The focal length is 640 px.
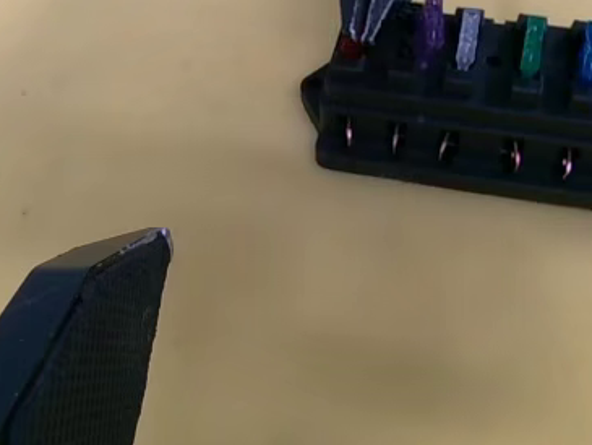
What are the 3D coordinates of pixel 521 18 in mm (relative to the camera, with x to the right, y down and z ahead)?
(63, -57, 172)

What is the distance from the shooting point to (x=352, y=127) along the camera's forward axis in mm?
187

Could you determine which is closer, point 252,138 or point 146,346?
point 146,346

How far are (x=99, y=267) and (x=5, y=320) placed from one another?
0.013 metres

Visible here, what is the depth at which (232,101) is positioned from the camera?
8.29 inches

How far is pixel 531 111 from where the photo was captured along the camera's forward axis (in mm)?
167

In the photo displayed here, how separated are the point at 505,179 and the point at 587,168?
0.077 feet

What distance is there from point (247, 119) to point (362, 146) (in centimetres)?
4.1

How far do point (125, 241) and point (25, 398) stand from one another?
36mm

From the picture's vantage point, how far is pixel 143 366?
9.2 centimetres

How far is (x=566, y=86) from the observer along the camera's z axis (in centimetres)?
16.9

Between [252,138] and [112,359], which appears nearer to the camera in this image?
[112,359]

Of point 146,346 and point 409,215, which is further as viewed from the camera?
point 409,215

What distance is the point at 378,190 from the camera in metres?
0.191

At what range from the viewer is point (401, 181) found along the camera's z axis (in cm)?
19.2

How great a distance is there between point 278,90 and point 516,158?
8.1cm

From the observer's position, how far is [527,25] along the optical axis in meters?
0.168

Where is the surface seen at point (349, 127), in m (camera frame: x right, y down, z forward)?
(0.016, -0.028, 0.186)

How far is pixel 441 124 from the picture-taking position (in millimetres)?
174

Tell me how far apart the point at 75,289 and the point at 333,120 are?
0.125 metres

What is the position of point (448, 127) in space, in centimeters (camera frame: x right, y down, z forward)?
(4.2, -2.6, 17.5)
